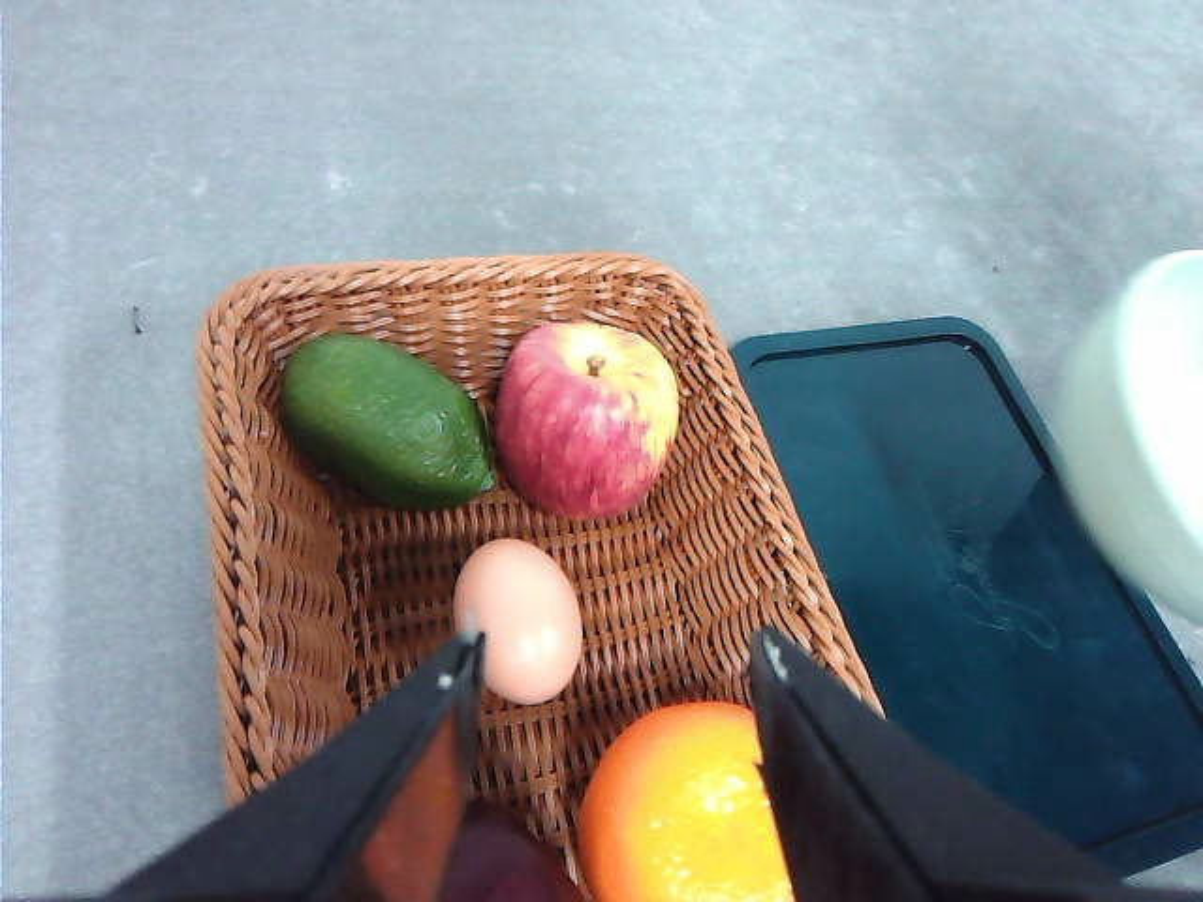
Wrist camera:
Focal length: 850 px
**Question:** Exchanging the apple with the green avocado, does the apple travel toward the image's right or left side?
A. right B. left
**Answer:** B

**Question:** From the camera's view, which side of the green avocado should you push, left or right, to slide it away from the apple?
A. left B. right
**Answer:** B

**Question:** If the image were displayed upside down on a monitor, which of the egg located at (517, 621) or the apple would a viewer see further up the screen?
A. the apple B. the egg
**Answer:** B

